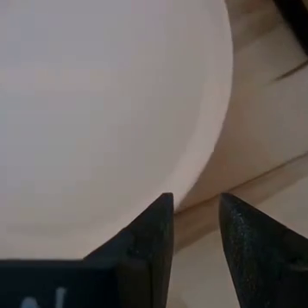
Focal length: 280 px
Input: The peach plate located at (x=52, y=112) closer than 4 inches to the fingertips? Answer yes or no.
Output: yes
